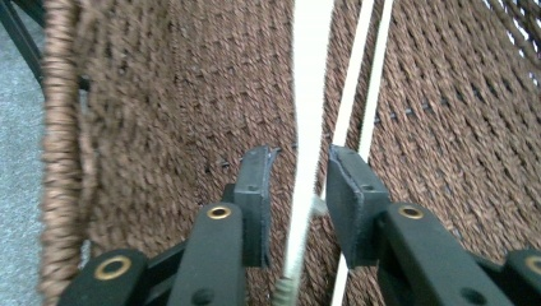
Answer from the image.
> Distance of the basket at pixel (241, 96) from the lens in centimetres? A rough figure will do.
20 centimeters
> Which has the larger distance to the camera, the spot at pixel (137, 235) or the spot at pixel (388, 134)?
the spot at pixel (388, 134)
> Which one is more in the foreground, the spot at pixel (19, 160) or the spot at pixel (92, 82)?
the spot at pixel (92, 82)
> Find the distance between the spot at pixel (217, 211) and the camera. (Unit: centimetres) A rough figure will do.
7 centimeters
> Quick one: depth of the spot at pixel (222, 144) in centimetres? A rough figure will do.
19 centimeters
